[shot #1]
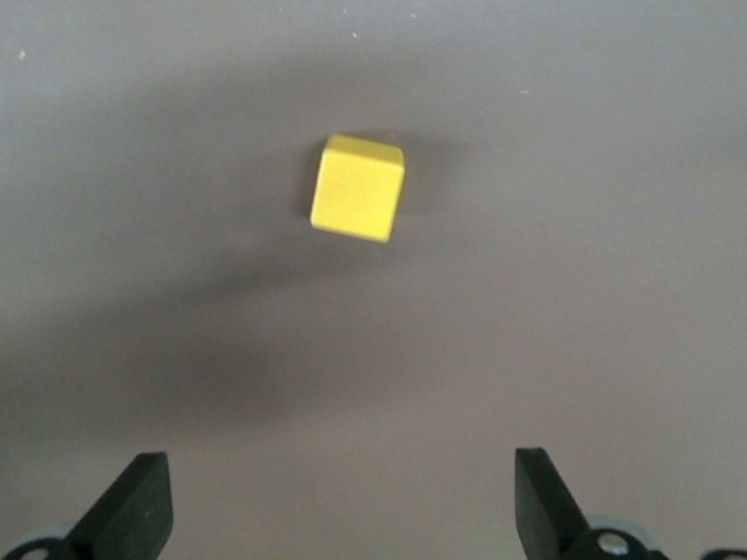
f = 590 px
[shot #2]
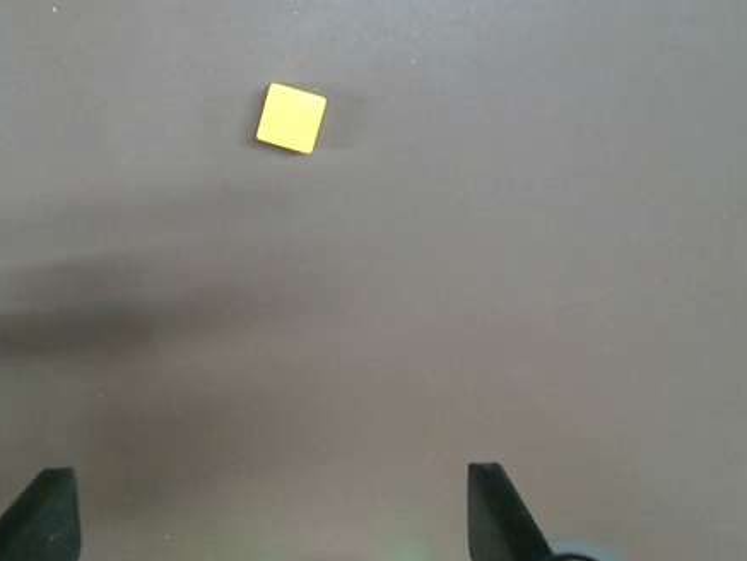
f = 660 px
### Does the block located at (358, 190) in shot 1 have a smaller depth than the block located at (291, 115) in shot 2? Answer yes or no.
Yes.

